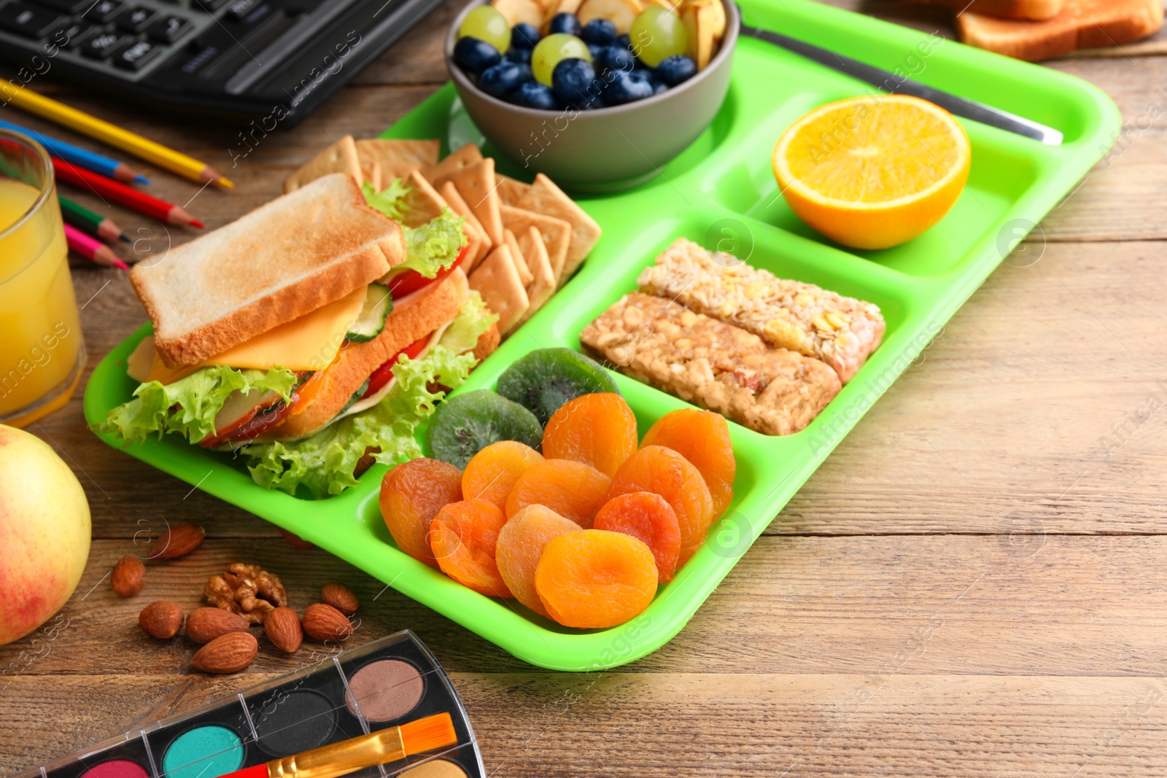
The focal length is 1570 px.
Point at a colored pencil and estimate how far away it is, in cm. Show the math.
Location: (124, 195)
Edges: (52, 165), (202, 227)
Span in the image = √((202 - 52)² + (227 - 165)²) = 162 px
True span ≈ 7.4 cm
Depth = focal length · true span / span in the image = 1570 · 7.4 / 162 = 71.7 cm
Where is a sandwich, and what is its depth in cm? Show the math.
Location: (309, 334)
Edges: (99, 425), (460, 267)
Span in the image = √((460 - 99)² + (425 - 267)²) = 394 px
True span ≈ 15.0 cm
Depth = focal length · true span / span in the image = 1570 · 15.0 / 394 = 59.8 cm
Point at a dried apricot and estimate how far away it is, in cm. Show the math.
Location: (595, 579)
Edges: (534, 582), (656, 574)
Span in the image = √((656 - 534)² + (582 - 574)²) = 122 px
True span ≈ 4.0 cm
Depth = focal length · true span / span in the image = 1570 · 4.0 / 122 = 51.5 cm
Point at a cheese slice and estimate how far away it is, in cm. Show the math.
Location: (280, 343)
Edges: (147, 378), (359, 313)
Span in the image = √((359 - 147)² + (378 - 313)²) = 222 px
True span ≈ 8.3 cm
Depth = focal length · true span / span in the image = 1570 · 8.3 / 222 = 58.7 cm
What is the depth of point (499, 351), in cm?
62.1
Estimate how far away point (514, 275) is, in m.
0.630
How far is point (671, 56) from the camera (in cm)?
66.8
